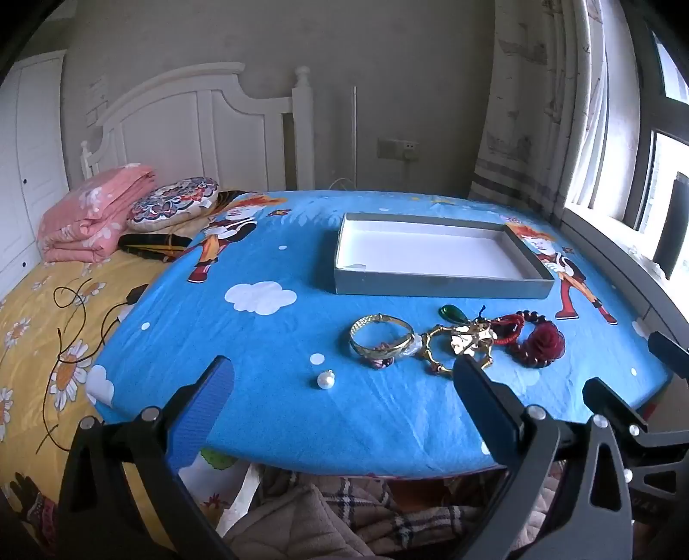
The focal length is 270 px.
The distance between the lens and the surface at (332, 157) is 1.02 metres.
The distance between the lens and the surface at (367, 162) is 1.02 metres.
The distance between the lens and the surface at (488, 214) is 0.54 metres.
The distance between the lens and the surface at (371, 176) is 1.06 metres.
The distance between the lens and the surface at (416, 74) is 0.78 metres.
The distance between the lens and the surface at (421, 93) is 0.83 metres.
